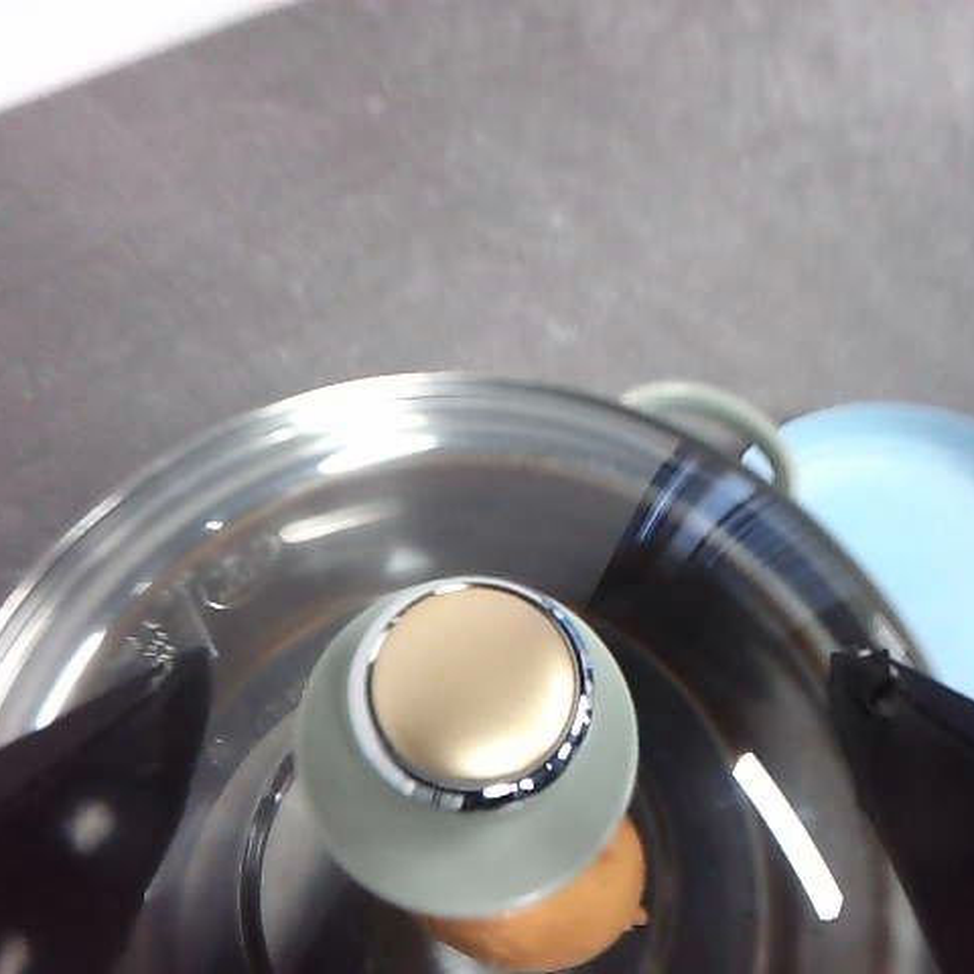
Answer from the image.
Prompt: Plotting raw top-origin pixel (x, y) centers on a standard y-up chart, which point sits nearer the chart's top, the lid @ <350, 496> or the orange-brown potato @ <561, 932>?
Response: the orange-brown potato

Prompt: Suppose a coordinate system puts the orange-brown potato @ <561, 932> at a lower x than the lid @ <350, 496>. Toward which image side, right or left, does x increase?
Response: left

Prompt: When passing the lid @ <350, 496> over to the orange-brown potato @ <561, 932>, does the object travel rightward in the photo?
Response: yes

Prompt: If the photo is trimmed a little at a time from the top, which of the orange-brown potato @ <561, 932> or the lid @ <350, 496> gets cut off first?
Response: the lid

